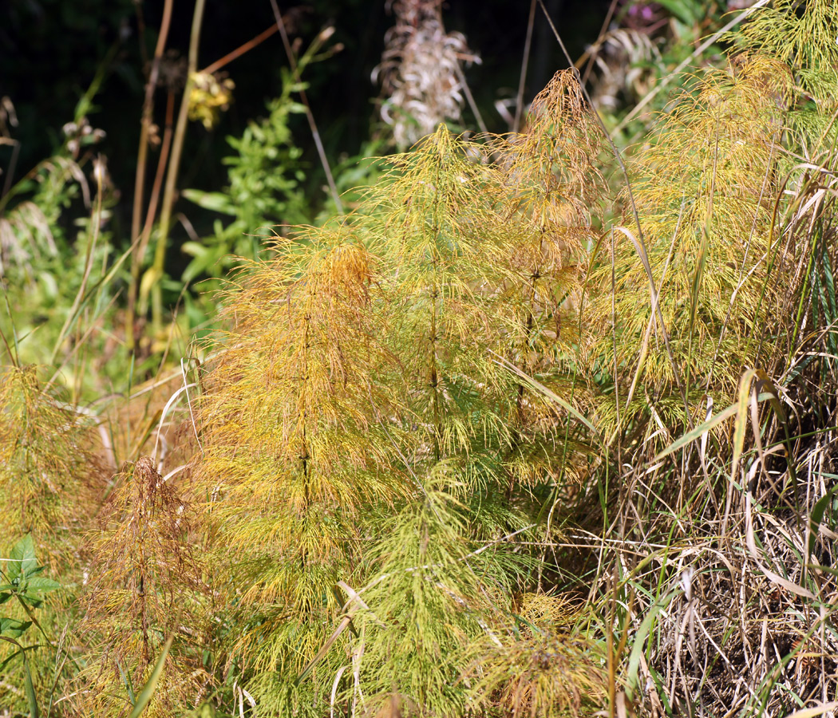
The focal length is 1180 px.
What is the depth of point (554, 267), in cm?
115.2
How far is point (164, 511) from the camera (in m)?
1.071
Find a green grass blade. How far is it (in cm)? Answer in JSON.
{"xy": [151, 683], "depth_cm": 90.3}
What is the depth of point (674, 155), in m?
1.157
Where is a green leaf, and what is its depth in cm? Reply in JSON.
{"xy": [642, 641], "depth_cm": 98.6}
